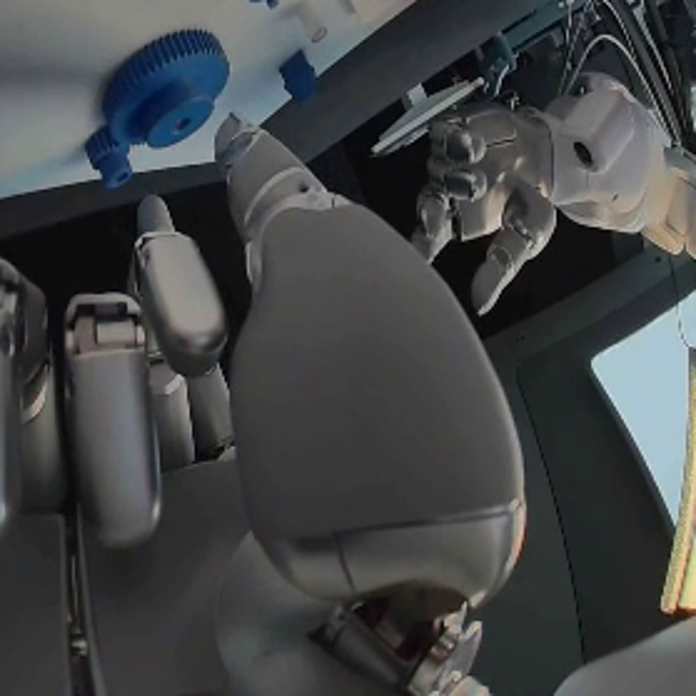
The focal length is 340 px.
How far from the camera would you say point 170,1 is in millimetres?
74

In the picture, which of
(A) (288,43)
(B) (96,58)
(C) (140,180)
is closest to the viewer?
(B) (96,58)

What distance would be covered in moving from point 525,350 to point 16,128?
304.4cm

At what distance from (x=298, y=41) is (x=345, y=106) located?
242 millimetres

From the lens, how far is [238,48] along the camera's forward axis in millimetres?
127

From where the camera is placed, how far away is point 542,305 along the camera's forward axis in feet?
9.382

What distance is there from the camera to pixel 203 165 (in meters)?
0.259

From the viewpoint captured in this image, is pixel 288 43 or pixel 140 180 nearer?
pixel 288 43

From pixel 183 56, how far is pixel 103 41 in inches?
1.25

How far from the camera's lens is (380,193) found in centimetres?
260.7

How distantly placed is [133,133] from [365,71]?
0.253 metres

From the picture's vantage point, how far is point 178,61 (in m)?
0.092

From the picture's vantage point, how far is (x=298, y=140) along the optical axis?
39.8cm

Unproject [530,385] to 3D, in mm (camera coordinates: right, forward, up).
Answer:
(1338, 2387, -258)

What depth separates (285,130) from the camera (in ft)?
1.035

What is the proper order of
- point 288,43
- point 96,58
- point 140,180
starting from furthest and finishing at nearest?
point 140,180, point 288,43, point 96,58

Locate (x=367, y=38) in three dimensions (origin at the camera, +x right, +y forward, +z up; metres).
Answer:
(0.026, 0.211, 0.181)

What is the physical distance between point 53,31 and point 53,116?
0.133 ft

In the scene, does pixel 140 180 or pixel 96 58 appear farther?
pixel 140 180

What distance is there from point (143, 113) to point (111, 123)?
14mm

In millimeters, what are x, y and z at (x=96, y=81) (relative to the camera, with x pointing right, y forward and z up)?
(-88, 81, 77)

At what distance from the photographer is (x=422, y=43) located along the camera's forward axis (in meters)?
0.300
